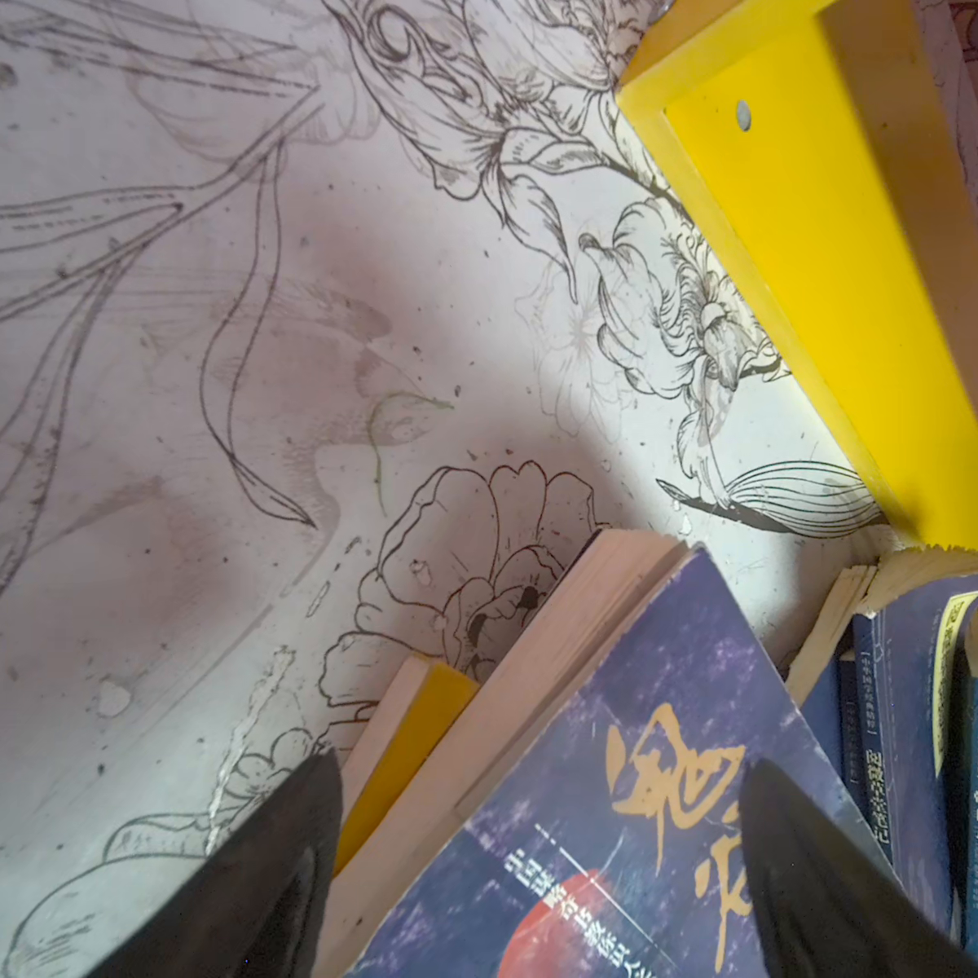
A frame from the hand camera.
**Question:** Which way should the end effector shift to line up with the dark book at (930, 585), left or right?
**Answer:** Right

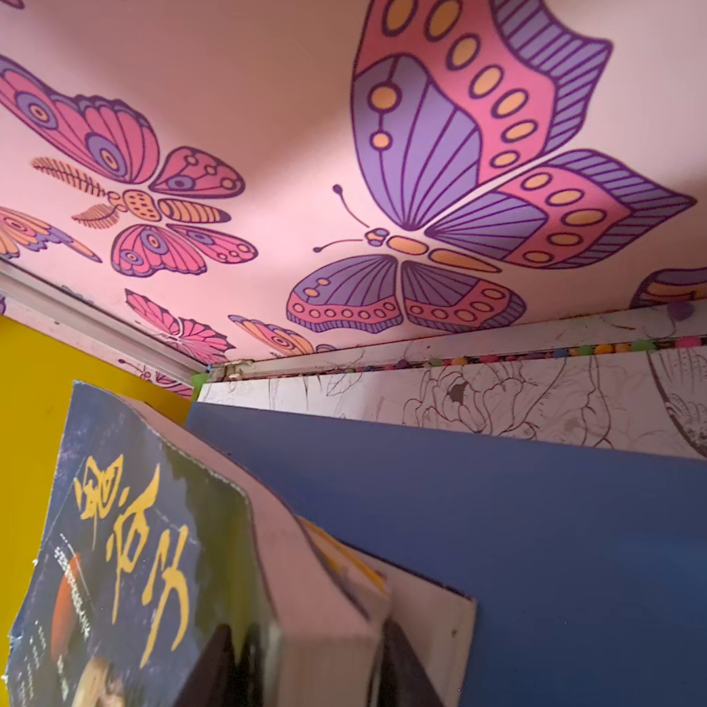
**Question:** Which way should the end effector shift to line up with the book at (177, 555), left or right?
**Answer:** Left

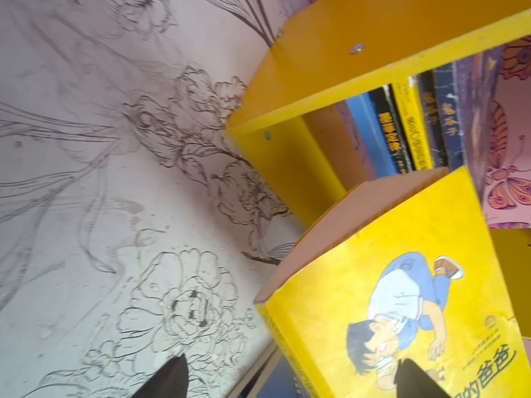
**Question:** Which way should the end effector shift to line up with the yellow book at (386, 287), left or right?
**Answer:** Right

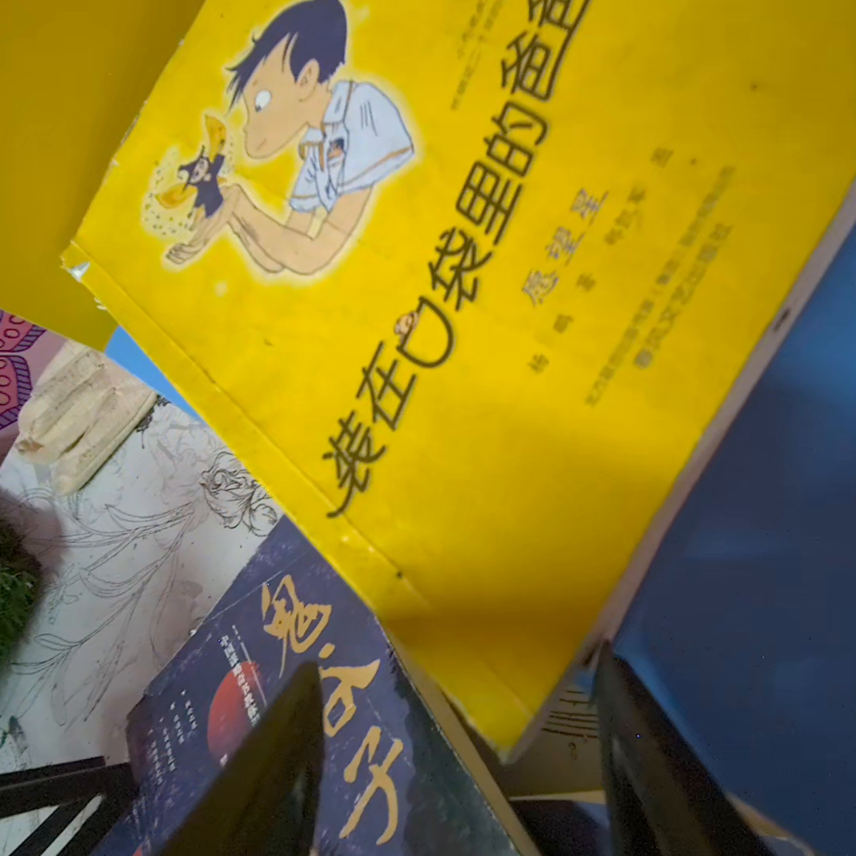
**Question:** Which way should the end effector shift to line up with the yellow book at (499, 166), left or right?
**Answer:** Right

